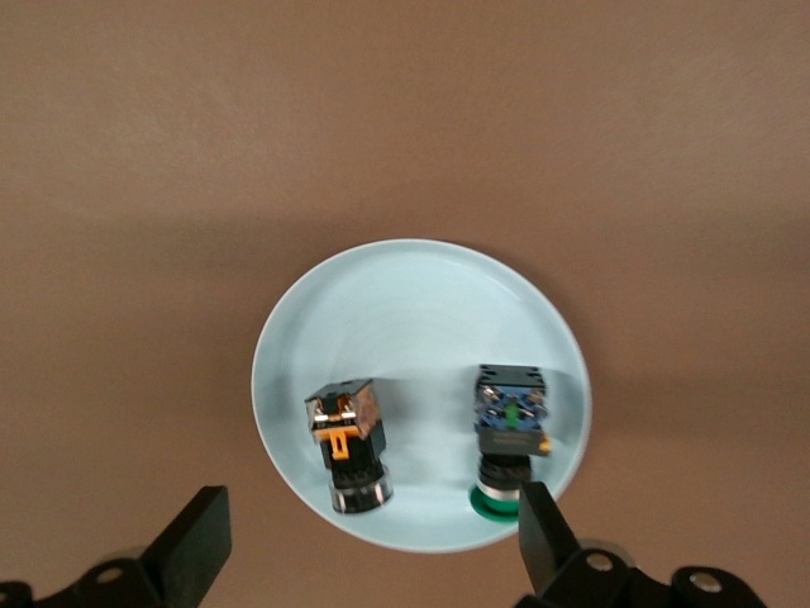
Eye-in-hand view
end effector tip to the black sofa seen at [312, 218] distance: Not in the image
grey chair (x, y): Can't see any grey chair
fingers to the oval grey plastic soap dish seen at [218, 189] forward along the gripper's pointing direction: Not found
green-capped switch position in the image: [511, 423]
blue dish position in the image: [419, 286]
